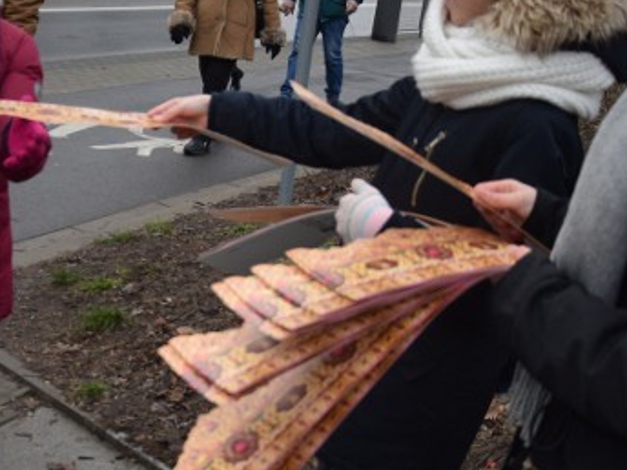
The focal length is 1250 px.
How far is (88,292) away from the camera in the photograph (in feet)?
19.7

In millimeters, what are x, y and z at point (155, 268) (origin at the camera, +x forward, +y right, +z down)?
(6394, -813, 174)

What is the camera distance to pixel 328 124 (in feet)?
9.25

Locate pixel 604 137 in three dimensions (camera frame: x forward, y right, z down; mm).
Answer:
(1831, 417, -141)

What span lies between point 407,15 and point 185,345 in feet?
93.7

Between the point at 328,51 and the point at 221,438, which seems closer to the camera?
the point at 221,438

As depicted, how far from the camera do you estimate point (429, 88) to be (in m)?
2.49

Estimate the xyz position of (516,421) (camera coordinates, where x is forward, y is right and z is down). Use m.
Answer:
(2.04, 0.33, 0.30)

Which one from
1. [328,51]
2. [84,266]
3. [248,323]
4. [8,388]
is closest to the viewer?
[248,323]

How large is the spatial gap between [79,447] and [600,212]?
3073 mm

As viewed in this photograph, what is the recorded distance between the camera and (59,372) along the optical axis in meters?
5.07

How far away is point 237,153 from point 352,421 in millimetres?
7874

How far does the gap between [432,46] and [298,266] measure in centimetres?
83

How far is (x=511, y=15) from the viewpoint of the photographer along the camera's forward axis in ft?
7.97

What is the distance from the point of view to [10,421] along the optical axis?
4636mm

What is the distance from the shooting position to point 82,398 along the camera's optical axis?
481cm

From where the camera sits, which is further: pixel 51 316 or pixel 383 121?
pixel 51 316

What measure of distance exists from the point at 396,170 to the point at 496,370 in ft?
1.48

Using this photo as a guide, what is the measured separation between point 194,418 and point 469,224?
2461 millimetres

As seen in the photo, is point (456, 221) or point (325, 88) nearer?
point (456, 221)

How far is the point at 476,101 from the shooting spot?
8.02ft

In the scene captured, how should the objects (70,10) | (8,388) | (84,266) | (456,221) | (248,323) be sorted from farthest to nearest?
(70,10), (84,266), (8,388), (456,221), (248,323)

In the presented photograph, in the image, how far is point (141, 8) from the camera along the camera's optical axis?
70.6 ft
